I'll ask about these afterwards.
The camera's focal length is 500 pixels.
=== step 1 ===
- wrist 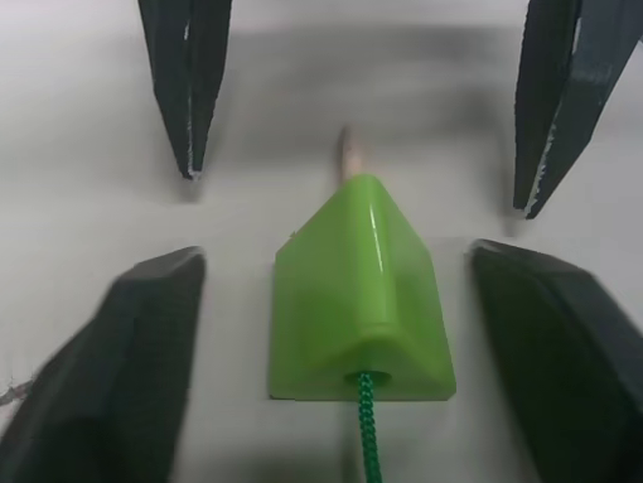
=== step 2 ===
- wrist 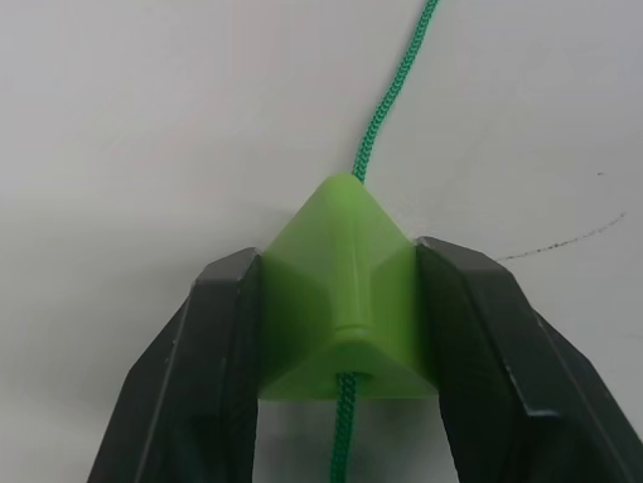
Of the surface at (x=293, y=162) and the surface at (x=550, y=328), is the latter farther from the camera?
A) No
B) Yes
A) No
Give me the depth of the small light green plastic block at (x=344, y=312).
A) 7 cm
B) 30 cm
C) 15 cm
A) 7 cm
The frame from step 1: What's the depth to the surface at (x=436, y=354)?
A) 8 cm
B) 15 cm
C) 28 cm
A) 8 cm
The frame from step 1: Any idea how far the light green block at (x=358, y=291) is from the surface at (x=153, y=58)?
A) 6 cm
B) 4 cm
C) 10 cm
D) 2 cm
A) 6 cm
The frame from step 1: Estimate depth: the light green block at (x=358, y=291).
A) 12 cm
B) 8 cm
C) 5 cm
B) 8 cm
